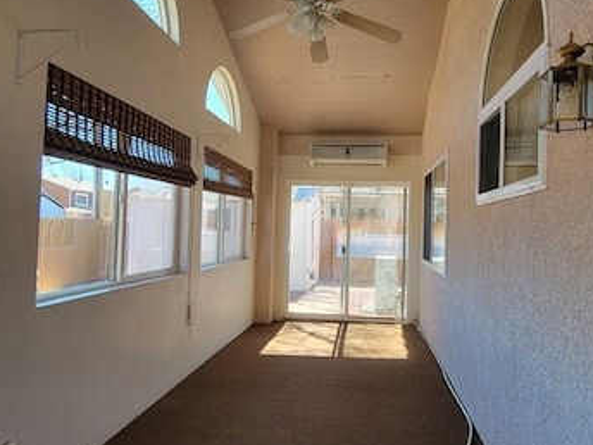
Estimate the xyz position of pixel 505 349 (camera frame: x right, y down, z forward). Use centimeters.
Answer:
(114, 69, 269)

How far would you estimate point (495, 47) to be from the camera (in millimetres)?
3108

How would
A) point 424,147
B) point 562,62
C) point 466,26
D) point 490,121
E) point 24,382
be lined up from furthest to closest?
point 424,147 → point 466,26 → point 490,121 → point 24,382 → point 562,62

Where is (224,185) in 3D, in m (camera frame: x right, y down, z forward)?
(-0.75, -0.40, 5.44)

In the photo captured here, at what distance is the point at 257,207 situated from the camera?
7180 millimetres

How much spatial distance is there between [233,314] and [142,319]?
251 centimetres

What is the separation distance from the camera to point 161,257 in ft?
13.7

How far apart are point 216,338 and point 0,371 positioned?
3202mm

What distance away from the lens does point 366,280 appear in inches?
290

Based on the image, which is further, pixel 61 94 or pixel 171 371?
pixel 171 371

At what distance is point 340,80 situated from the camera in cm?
605

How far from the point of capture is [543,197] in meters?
2.08

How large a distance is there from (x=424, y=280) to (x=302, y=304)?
196 cm

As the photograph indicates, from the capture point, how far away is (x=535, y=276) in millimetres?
2206

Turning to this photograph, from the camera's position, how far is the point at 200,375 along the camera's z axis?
4.59m

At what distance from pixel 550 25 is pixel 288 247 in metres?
5.58

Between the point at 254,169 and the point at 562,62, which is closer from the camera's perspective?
the point at 562,62

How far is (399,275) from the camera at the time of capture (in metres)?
7.30

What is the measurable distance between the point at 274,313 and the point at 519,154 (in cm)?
530

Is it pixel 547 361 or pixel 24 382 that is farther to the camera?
pixel 24 382

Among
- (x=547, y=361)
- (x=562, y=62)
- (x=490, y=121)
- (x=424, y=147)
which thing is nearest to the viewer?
(x=562, y=62)

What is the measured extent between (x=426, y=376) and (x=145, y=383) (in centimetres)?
247

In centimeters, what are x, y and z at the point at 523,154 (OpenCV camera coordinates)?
(115, -35, 249)
